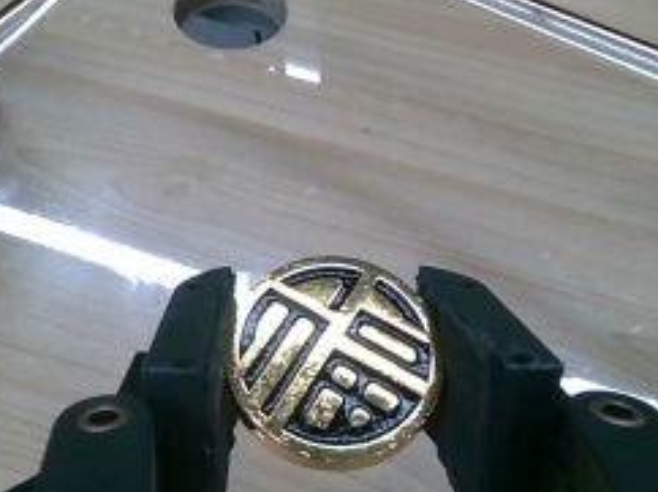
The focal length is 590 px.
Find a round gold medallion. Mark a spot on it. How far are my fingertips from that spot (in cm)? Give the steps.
Where the fingertips would meet: pixel (323, 306), depth: about 11.2 cm
Round gold medallion: pixel (335, 381), depth: about 8.6 cm
Ahead = object depth - fingertip depth = 8.6 - 11.2 = -2.6 cm
Right of the fingertips: about 0.0 cm
Down from the fingertips: about 1.0 cm
Total distance = sqrt(ahead^2 + right^2 + down^2) = sqrt((-2.6)^2 + 0.0^2 + 1.0^2) = 2.8 cm
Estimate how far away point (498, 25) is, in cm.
26.1
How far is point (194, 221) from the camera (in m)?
0.209
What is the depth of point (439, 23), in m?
0.261
